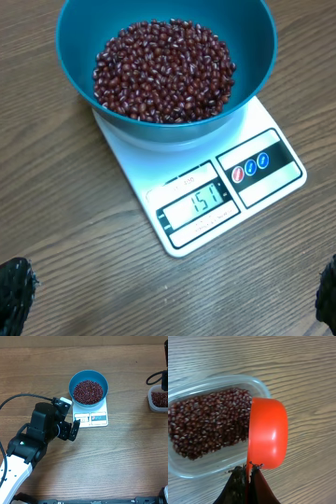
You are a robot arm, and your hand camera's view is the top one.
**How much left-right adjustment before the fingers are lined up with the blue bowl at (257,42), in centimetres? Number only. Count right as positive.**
6.4

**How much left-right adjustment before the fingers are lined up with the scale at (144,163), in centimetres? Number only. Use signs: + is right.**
-3.4

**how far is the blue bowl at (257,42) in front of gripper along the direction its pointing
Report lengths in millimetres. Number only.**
206

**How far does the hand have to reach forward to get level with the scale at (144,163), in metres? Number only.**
0.176

